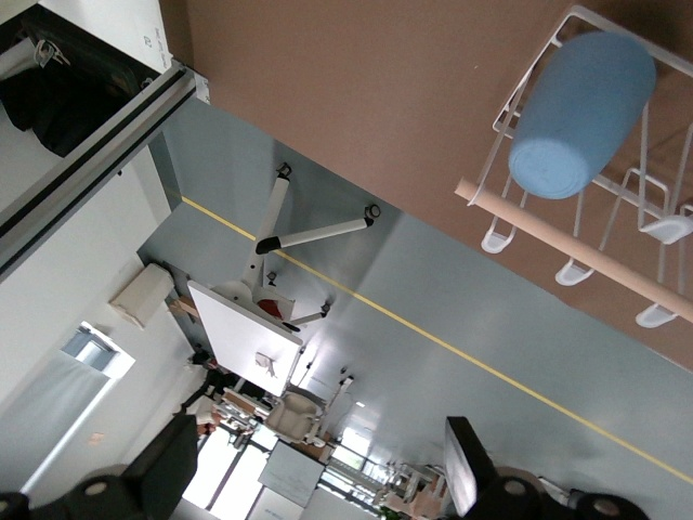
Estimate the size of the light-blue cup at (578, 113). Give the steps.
Real span ≈ 13.0 cm
Endpoints: (529, 191), (628, 37)
Span in the image = √((628 − 529)² + (191 − 37)²) = 183 px
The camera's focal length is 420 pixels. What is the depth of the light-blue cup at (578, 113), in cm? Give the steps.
Distance from the camera = focal length × real span ÷ span in the image = 420 × 13.0 ÷ 183 = 29.8 cm
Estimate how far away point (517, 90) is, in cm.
40.0
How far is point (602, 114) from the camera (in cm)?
26.5
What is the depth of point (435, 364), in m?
2.965
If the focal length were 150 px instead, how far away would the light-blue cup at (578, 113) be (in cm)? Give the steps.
Distance from the camera = focal length × real span ÷ span in the image = 150 × 13.0 ÷ 183 = 10.7 cm
